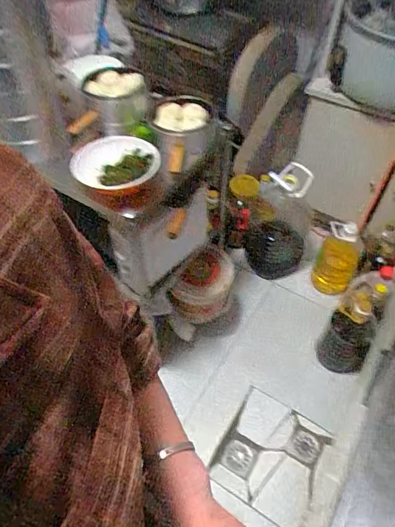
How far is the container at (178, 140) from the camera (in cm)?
103.8
